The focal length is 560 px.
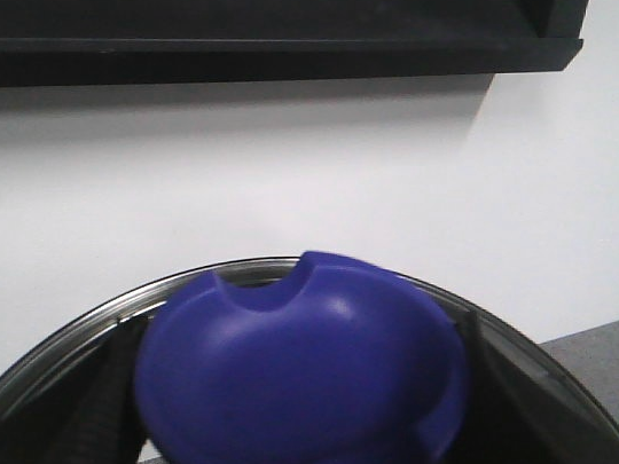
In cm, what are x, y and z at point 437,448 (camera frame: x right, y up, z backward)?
(1.8, -3.1, -8.3)

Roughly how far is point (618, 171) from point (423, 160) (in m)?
0.24

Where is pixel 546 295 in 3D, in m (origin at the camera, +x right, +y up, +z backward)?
(0.250, -0.066, -0.608)

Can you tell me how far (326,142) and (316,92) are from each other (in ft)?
0.13

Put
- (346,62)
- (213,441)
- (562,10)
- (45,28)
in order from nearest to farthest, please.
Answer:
(213,441), (45,28), (346,62), (562,10)

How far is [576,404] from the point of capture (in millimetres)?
160

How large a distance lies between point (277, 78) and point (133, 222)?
0.14 meters

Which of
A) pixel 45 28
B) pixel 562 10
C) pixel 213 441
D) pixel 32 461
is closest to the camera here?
pixel 32 461

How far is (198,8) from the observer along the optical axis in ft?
0.99

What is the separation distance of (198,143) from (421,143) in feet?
0.63

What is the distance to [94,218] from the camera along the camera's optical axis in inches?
14.49

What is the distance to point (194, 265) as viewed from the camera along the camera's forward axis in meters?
0.42

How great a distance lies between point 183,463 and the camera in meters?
0.08

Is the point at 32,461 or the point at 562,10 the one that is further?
the point at 562,10

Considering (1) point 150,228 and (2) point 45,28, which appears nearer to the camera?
(2) point 45,28

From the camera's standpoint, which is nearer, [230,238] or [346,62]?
[346,62]

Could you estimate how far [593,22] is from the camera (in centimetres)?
49.8

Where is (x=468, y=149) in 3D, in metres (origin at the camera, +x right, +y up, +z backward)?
(0.140, 0.073, -0.494)

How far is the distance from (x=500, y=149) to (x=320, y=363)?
1.503 ft

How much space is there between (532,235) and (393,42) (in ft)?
1.00

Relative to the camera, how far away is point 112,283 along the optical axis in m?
0.39

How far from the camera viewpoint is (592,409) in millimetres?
161

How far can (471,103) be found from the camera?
0.48 meters
